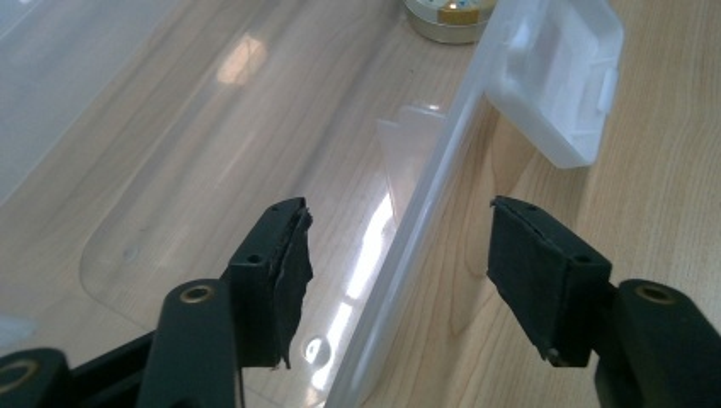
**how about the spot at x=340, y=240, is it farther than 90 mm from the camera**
yes

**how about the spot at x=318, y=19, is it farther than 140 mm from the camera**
yes

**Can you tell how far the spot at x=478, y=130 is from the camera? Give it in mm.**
201 mm

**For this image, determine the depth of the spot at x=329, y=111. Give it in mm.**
221 mm

